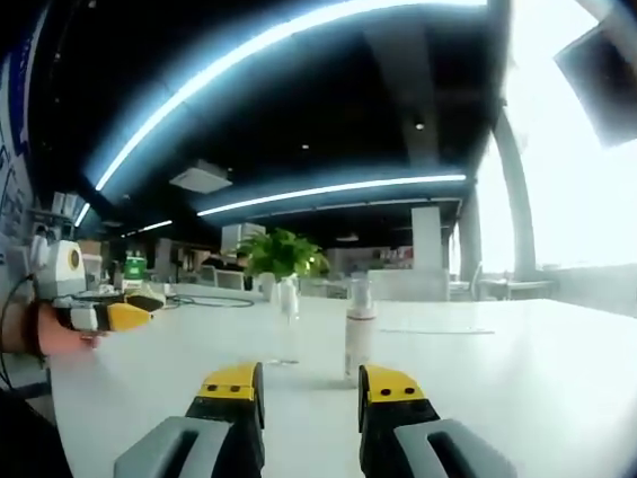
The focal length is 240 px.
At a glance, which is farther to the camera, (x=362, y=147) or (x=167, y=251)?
(x=167, y=251)

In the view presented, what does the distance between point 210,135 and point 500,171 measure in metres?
3.888

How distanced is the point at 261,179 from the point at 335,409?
13.743ft

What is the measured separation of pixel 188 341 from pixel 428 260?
514.0 cm

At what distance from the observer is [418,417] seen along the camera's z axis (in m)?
0.057

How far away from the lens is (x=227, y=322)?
1.732ft

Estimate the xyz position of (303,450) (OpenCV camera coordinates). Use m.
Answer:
(-0.010, 0.142, 0.115)

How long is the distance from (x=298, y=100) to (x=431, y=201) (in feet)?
11.863

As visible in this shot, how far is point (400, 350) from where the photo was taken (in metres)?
0.351

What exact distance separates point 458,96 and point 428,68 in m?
0.611

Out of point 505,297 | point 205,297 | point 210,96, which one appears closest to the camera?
point 205,297

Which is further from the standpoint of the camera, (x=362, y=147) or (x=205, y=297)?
(x=362, y=147)

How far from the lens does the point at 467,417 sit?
0.129m

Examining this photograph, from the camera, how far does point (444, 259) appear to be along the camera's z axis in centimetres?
498.3

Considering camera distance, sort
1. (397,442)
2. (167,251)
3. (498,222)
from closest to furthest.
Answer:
(397,442)
(498,222)
(167,251)

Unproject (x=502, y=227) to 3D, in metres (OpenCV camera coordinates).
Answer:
(2.363, -0.192, 2.426)

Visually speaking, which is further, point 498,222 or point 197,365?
point 498,222

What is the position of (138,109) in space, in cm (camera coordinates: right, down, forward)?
(-218.5, -161.9, 197.6)

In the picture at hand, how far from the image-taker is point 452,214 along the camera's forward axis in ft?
16.650

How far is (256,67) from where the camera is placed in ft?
6.125

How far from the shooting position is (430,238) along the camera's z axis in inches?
192.03

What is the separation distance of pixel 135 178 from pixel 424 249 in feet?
19.990

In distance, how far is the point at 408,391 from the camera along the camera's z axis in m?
0.074
